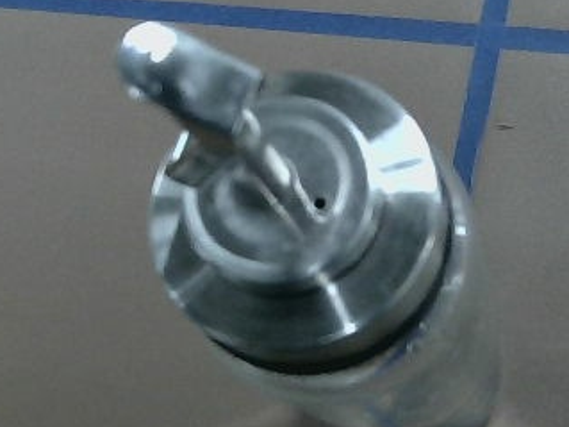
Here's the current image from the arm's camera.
[request] Estimate how far from the lens the spot at pixel (323, 104) is. (Unit: inches)
[reply] ~5.8 in
[request] Which is nearest the camera out of the spot at pixel (412, 52) and the spot at pixel (329, 147)?
[reply] the spot at pixel (329, 147)
[request] For this image, determine the depth of the spot at pixel (519, 322). (Unit: inches)
[reply] ~11.3 in
[request] How much farther than the spot at pixel (152, 56) is the spot at pixel (537, 329) from the camera? (Unit: inches)
[reply] ~6.9 in
[request] Using depth, how far is the spot at pixel (329, 147) from the spot at pixel (537, 329)? (Unit: inches)
[reply] ~6.7 in
[request] Would you say the spot at pixel (13, 424) sits under 19 in away from the camera? Write 1 for yes and 0 for no.
[reply] 1
[request] So how far is the spot at pixel (323, 104) from the spot at pixel (412, 52)? (Unit: inches)
[reply] ~7.6 in
